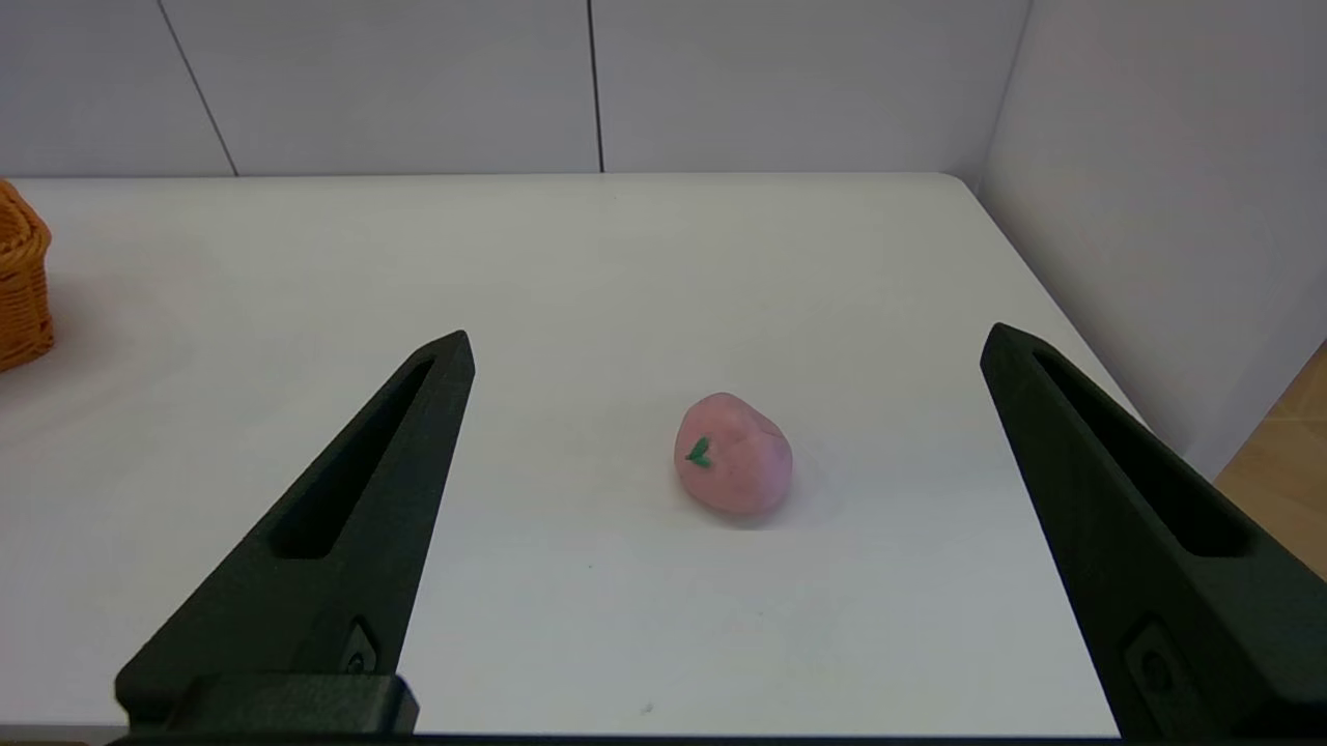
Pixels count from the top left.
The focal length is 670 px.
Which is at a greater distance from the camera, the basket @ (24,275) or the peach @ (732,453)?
I'd go with the basket.

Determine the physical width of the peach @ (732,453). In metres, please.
My estimate is 0.065 metres.

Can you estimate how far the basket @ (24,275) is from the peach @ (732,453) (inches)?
They're about 19.2 inches apart.

